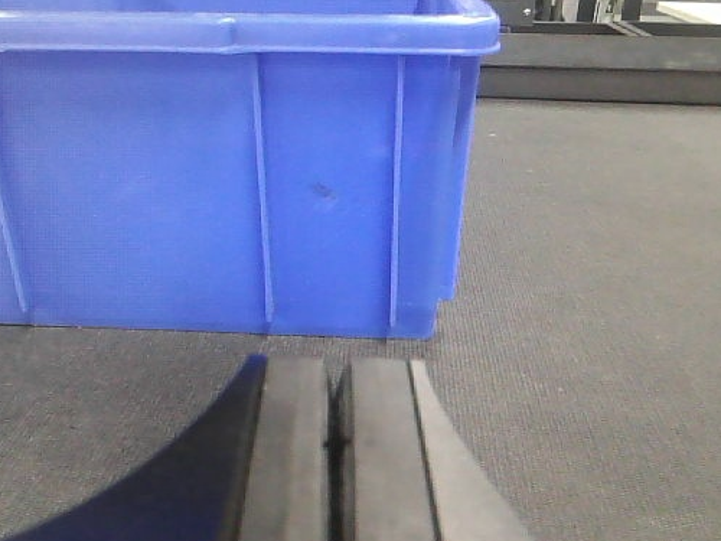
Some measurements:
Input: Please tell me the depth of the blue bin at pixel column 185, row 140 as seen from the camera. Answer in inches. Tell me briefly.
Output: It's about 13.4 inches away.
